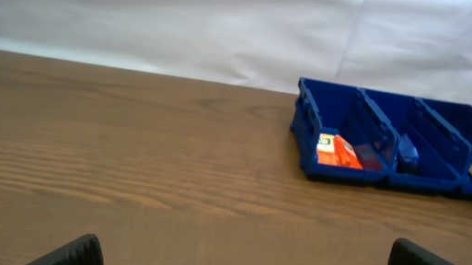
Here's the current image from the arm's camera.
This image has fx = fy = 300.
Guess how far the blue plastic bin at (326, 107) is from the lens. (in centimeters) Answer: roughly 49.3 cm
